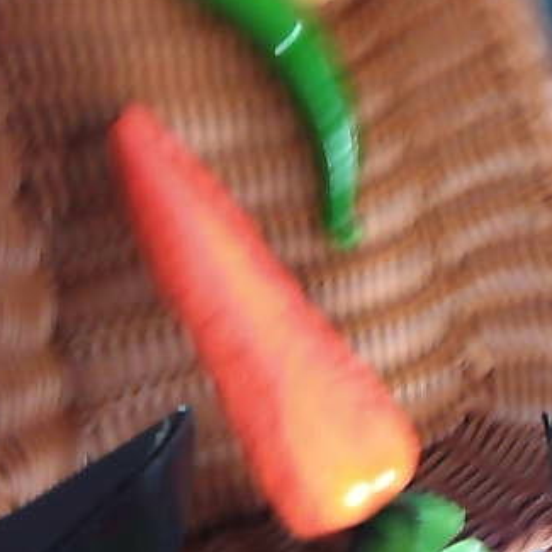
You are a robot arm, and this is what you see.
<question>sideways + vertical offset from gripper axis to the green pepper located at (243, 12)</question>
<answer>To center the green pepper located at (243, 12) on the tool axis, the gripper moves 4.2 cm to the left and 6.4 cm up.</answer>
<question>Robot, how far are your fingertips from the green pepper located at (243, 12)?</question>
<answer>About 16.4 cm from the green pepper located at (243, 12).</answer>
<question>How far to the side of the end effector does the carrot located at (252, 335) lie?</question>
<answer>3.2 cm to the left or so.</answer>
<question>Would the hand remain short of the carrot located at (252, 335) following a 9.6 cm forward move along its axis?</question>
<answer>No</answer>
